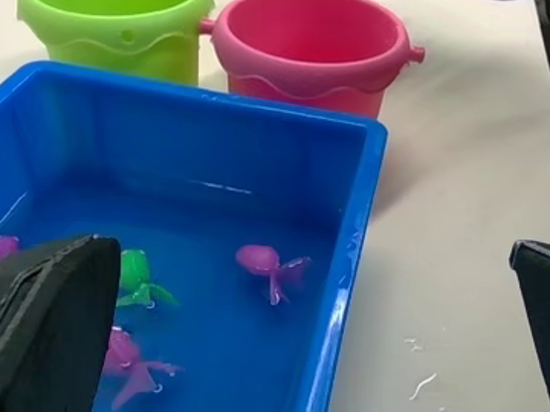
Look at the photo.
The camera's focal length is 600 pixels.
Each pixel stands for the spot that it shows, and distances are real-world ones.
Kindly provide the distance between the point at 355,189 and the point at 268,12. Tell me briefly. Around 6.9 in.
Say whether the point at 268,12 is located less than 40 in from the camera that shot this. Yes
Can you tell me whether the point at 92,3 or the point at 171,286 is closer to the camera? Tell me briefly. The point at 171,286 is closer to the camera.
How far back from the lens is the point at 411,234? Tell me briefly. Roughly 13.8 in from the viewpoint.
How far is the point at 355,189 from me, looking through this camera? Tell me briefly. It's roughly 10.2 in from the lens.
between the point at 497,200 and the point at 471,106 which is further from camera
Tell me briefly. The point at 471,106 is the more distant one.
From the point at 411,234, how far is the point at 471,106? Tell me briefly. The distance is about 6.5 in.
